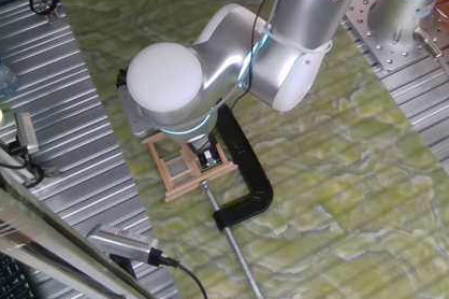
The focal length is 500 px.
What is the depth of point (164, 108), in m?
0.61
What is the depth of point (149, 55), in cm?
60.2
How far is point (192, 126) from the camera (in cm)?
72.4
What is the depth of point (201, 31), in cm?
66.3
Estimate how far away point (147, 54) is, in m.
0.60
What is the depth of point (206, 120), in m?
0.76
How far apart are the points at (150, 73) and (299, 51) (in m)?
0.19
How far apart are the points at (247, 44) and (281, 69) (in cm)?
5.8
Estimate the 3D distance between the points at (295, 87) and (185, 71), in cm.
14.9
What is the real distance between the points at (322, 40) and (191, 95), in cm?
18.3
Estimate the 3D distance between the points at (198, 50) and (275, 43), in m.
0.10
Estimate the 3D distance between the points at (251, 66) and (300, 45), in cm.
7.5
